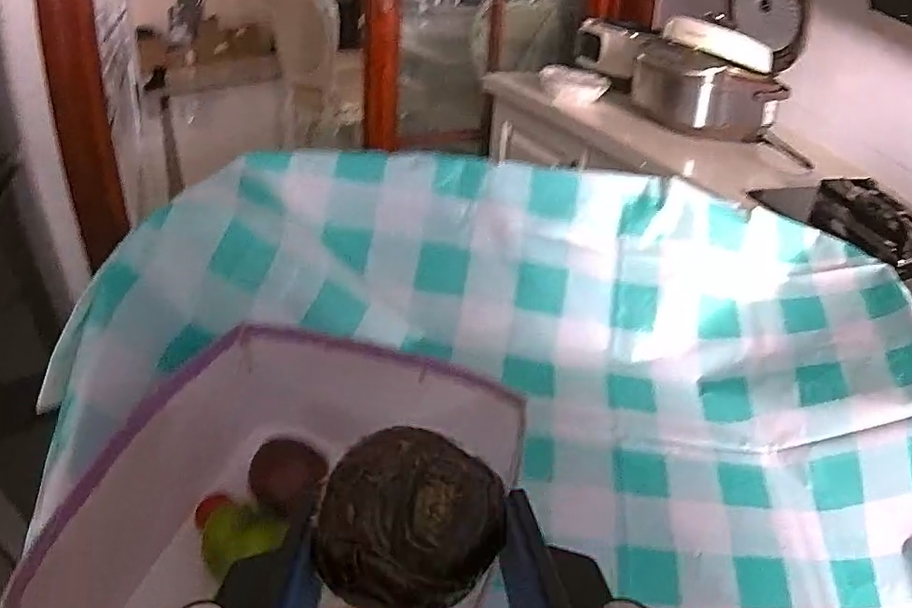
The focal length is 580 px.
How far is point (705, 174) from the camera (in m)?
0.855
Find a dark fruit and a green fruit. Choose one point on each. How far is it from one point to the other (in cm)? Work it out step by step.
Dark fruit: pixel (410, 510), depth: about 10.6 cm
Green fruit: pixel (234, 531), depth: about 37.1 cm
Difference in the image plane: about 15.1 cm
Depth difference = 37.1 - 10.6 = 26.5 cm
Distance = sqrt(difference in the image plane^2 + depth difference^2) = sqrt(15.1^2 + 26.5^2) = 30.5 cm
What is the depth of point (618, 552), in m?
0.432
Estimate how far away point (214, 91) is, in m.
4.013
